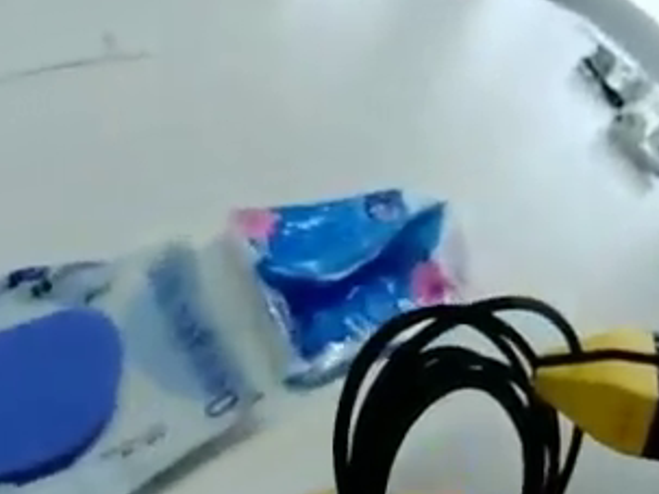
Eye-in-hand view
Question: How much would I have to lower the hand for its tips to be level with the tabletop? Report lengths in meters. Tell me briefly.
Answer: I'd estimate 0.086 metres.

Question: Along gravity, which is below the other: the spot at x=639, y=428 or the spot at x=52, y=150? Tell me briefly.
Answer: The spot at x=52, y=150 is lower.

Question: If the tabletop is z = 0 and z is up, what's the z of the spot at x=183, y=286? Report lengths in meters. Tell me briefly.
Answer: It's 0.020 metres up.

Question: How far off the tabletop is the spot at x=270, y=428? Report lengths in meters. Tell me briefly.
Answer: It's 0.000 metres up.

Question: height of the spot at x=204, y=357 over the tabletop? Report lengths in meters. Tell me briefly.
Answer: It's 0.020 metres up.

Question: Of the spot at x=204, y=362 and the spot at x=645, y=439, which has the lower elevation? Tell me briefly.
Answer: It's the spot at x=204, y=362.

